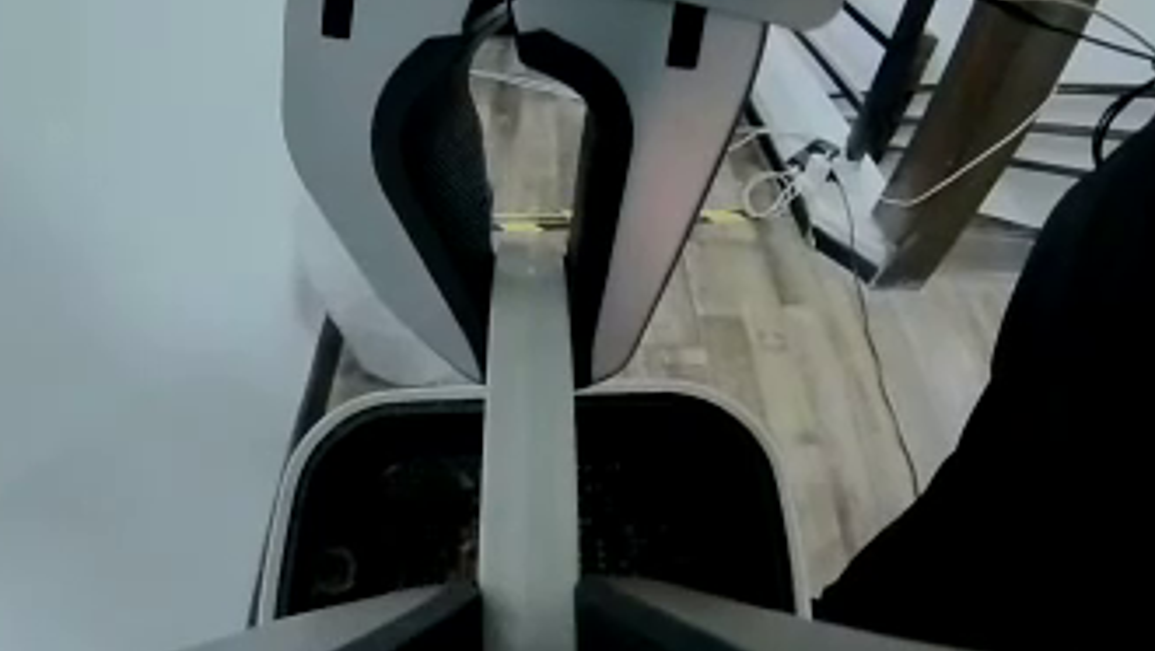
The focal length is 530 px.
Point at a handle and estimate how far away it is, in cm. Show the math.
Location: (533, 453)
Edges: (477, 577), (575, 577)
Apparent size = 575 - 477 = 98 px
True size ≈ 2.1 cm
Distance = focal length · true size / apparent size = 530 · 2.1 / 98 = 11.4 cm
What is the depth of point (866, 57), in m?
1.186
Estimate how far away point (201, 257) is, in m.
0.622
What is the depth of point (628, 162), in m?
0.098
